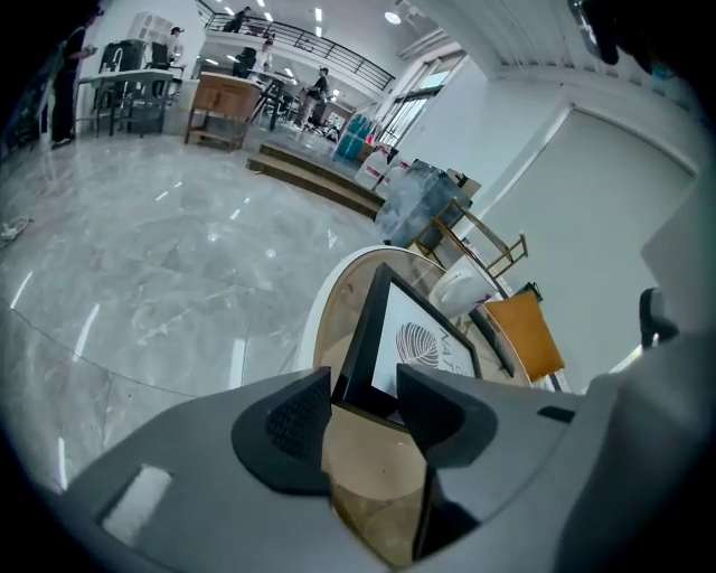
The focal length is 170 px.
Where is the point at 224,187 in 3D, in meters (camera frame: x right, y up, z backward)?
(-0.917, 0.666, -0.862)

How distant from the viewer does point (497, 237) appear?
895 millimetres

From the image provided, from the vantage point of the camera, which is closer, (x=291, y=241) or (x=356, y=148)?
(x=291, y=241)

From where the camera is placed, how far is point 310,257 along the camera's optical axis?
0.880 m

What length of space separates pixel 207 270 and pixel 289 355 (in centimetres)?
45.4

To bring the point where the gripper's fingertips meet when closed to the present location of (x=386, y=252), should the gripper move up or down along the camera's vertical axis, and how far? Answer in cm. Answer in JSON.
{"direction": "up", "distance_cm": 12.0}

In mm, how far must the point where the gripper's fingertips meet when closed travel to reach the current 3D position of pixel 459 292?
176

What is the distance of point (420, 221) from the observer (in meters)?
1.388

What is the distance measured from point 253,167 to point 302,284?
1.336 m

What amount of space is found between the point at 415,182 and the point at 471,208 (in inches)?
23.74

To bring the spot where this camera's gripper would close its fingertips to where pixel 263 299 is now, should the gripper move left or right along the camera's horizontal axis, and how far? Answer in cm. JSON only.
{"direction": "left", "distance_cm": 37.4}

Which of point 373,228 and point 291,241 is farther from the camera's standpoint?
point 373,228

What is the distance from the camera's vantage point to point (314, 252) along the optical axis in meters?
0.929

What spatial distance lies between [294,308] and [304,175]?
1460 mm

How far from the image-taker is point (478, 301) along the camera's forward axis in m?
0.217

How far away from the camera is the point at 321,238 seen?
1.051m

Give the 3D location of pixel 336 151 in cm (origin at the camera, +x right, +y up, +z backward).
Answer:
(-47.6, 263.8, -279.2)

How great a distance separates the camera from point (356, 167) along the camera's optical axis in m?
2.396

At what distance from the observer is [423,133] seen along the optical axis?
210.4cm

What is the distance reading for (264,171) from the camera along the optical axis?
1.233 meters

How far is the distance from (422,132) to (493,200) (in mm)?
1909

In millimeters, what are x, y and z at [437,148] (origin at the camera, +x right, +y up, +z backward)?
(1062, 1891, -1822)

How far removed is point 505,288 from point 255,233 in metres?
1.880

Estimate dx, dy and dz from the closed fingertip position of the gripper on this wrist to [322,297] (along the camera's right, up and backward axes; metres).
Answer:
(-0.044, 0.043, -0.048)

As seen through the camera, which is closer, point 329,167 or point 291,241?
point 291,241

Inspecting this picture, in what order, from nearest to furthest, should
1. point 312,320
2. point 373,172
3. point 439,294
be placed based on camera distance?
1. point 312,320
2. point 439,294
3. point 373,172

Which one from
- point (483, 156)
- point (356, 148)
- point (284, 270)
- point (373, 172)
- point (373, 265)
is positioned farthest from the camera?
point (356, 148)
